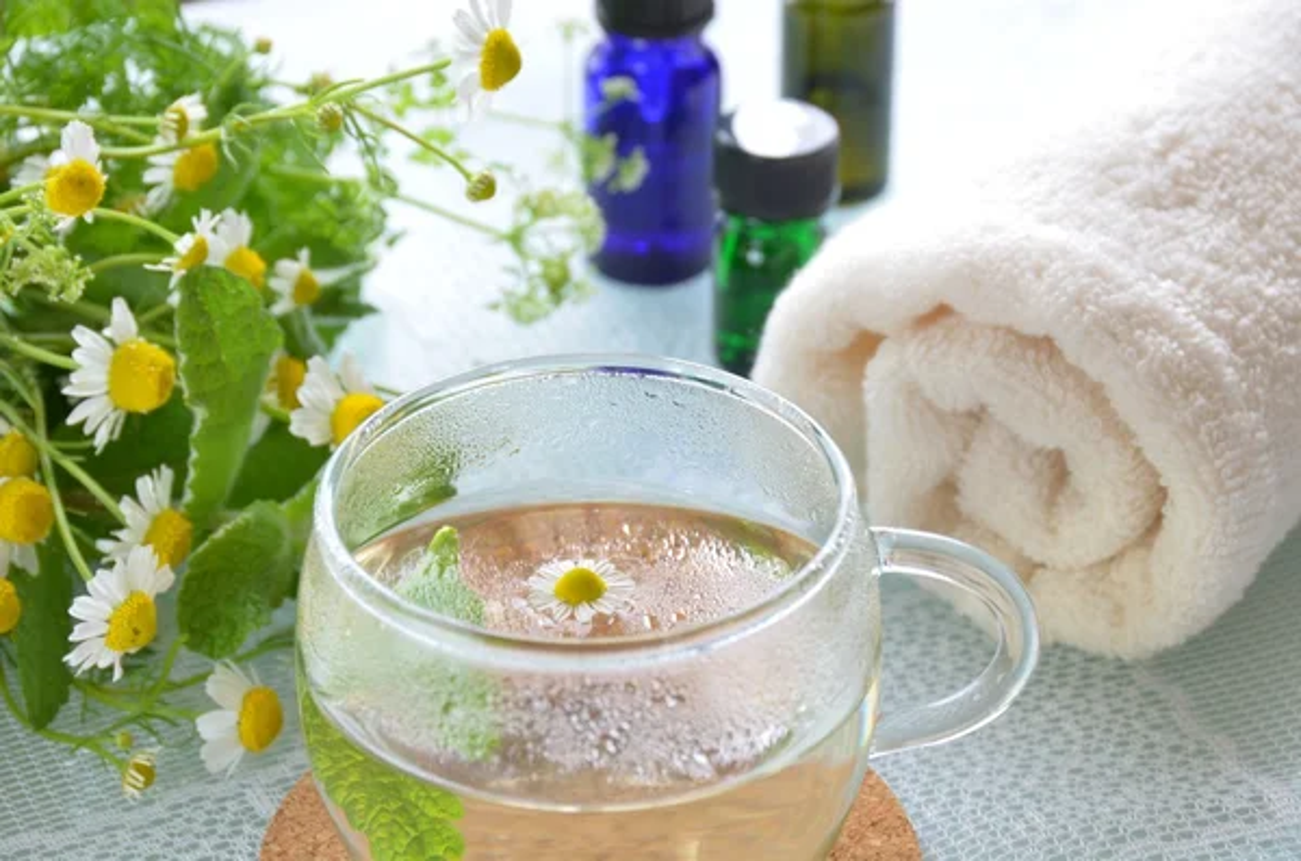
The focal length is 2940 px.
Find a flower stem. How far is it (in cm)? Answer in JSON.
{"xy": [57, 497], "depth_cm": 48.0}
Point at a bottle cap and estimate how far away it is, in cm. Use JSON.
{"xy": [777, 161], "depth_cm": 58.5}
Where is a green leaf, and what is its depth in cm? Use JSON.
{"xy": [220, 378], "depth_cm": 48.8}
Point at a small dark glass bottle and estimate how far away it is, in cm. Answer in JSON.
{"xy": [766, 213], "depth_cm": 59.5}
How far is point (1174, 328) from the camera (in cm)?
49.6
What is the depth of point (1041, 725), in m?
0.515
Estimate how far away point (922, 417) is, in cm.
53.1
